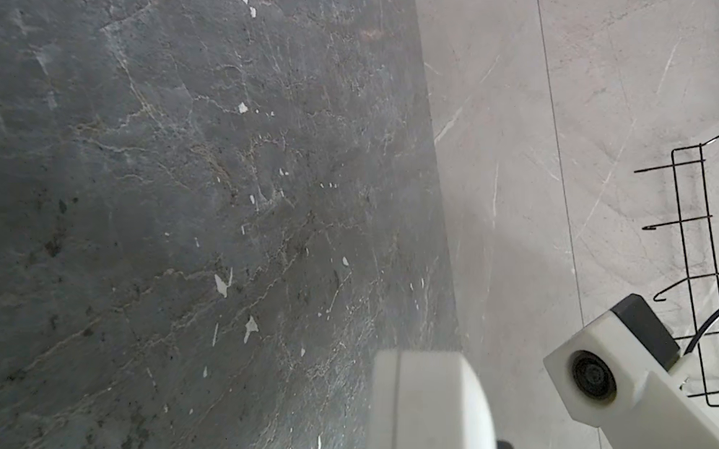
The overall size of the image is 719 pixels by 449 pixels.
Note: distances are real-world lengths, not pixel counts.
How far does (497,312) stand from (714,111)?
0.420m

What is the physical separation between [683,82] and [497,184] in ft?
0.986

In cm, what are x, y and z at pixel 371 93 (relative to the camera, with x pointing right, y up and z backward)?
(1.3, 10.8, -42.3)

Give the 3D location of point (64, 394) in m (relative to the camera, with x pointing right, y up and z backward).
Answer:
(-0.072, -0.039, -0.139)

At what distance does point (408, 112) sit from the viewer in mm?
546

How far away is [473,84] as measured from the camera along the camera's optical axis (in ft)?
2.376

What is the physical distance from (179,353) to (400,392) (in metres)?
0.125

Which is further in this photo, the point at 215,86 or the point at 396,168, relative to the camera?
the point at 396,168

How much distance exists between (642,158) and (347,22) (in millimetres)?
500

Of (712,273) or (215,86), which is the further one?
(712,273)

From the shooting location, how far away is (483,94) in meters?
0.721

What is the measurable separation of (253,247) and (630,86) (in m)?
0.643

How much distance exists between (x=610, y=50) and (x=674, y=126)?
0.140 meters

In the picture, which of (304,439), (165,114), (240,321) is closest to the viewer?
(165,114)

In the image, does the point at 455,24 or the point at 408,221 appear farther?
the point at 455,24

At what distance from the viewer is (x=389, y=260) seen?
0.409m

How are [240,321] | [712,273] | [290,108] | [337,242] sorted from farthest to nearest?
1. [712,273]
2. [337,242]
3. [290,108]
4. [240,321]

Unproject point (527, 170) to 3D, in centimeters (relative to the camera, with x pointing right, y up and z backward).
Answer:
(25.8, 7.8, -70.7)

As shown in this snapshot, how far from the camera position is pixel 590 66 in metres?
0.666

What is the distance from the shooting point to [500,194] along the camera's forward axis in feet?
2.365

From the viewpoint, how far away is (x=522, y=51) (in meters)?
0.698

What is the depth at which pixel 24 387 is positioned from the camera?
5.12 inches

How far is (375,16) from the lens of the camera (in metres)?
0.462
